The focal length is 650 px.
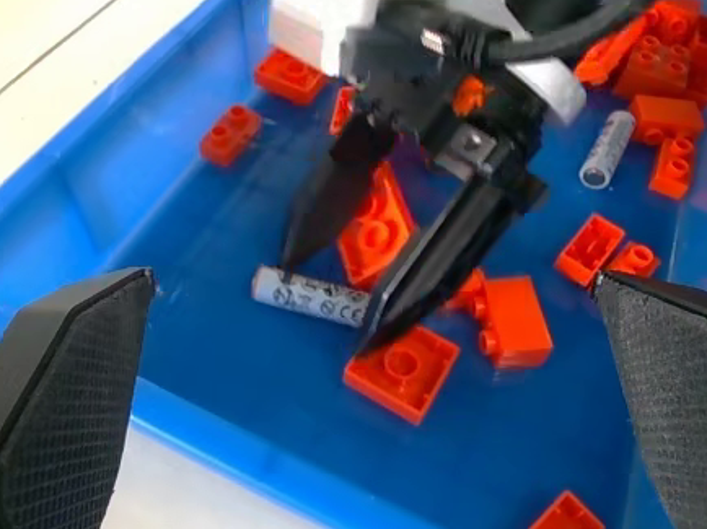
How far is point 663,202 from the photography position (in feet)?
0.943

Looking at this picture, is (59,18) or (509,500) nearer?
(509,500)

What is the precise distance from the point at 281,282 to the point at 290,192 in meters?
0.054

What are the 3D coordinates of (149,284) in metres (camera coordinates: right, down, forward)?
(-0.032, 0.003, 0.100)

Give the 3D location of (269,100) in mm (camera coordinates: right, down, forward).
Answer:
(-40, -79, 304)

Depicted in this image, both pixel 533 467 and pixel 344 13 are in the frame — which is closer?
pixel 344 13

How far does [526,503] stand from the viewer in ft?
0.686

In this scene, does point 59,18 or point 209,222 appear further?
point 59,18

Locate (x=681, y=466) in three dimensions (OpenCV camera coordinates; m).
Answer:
(0.042, 0.026, 0.085)

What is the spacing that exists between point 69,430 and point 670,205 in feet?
0.914

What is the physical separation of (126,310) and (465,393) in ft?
0.527

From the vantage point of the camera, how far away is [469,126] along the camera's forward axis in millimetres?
207

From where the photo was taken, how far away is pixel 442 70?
0.190 metres

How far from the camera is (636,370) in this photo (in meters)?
0.097

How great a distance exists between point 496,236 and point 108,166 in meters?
0.138

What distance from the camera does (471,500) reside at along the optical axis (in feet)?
0.684

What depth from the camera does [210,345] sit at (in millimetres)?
230

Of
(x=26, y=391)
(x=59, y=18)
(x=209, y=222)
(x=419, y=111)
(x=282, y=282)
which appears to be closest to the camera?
(x=26, y=391)

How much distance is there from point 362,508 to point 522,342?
0.102m

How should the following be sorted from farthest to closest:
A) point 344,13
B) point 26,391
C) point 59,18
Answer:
point 59,18 > point 344,13 > point 26,391

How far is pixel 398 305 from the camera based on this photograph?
0.705ft

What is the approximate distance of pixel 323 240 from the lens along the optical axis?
247 millimetres
